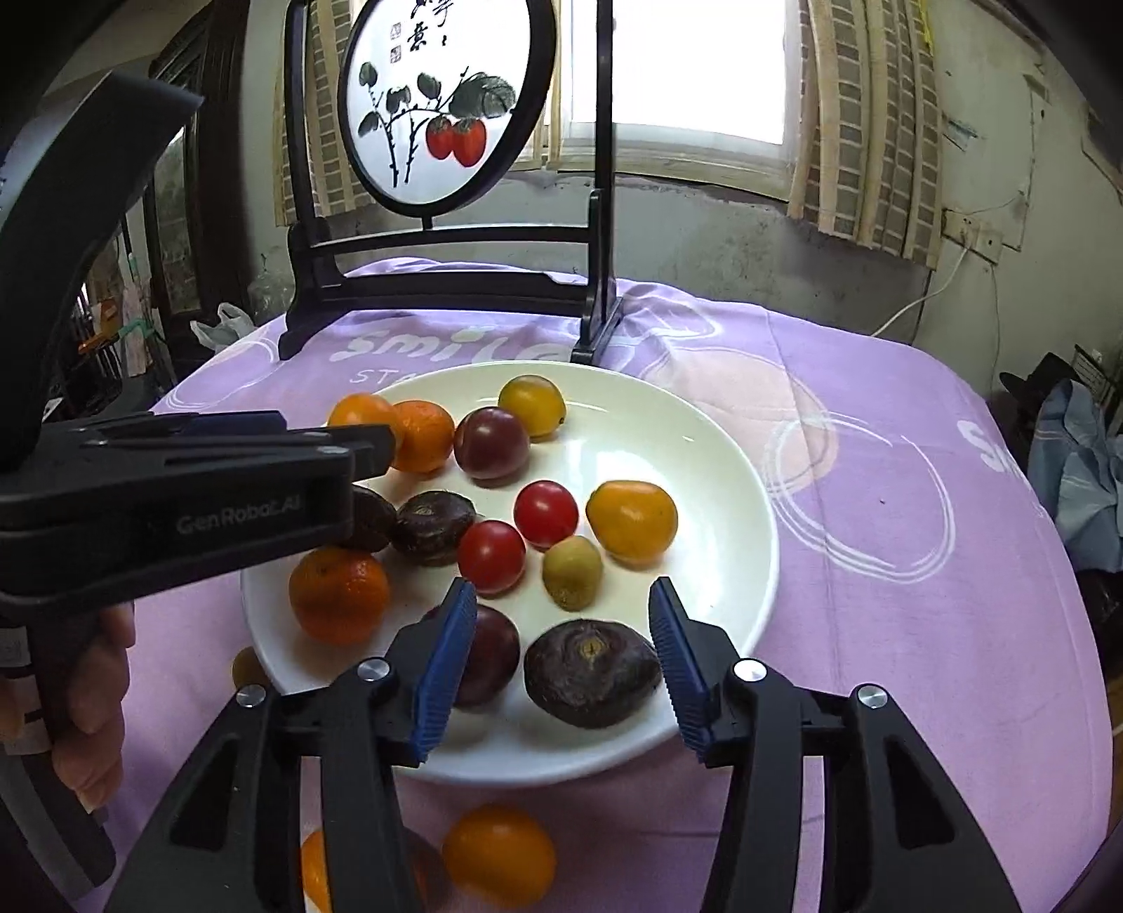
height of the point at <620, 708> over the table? about 0.030 meters
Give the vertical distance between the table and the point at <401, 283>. about 0.040 meters
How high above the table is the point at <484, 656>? about 0.040 meters
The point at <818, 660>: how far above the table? about 0.000 meters
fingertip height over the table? about 0.054 meters
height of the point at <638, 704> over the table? about 0.027 meters
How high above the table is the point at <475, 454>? about 0.025 meters
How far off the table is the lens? about 0.170 meters
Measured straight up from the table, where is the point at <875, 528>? about 0.000 meters
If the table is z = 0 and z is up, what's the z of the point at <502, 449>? about 0.027 meters
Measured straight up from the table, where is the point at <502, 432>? about 0.033 meters
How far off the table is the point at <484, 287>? about 0.034 meters
